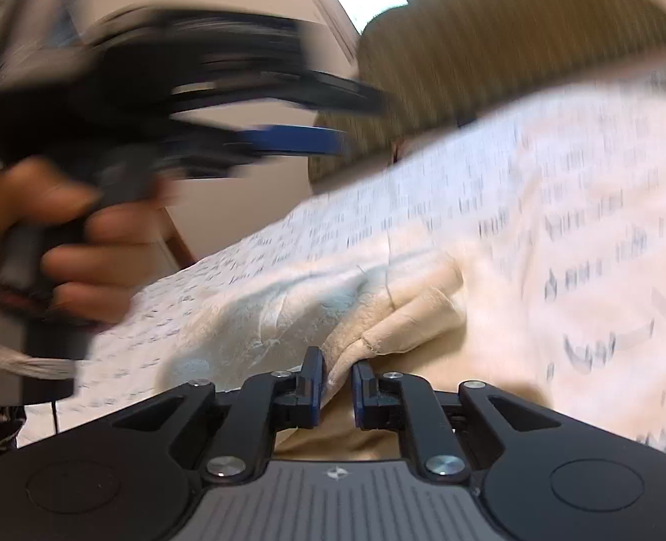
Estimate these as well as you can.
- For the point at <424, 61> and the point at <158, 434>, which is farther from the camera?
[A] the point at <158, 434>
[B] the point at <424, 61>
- B
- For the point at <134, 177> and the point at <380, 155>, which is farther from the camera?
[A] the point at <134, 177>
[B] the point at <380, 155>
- B
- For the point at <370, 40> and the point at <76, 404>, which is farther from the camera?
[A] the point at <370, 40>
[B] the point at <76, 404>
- A
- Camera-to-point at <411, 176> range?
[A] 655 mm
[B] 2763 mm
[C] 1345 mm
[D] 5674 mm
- A
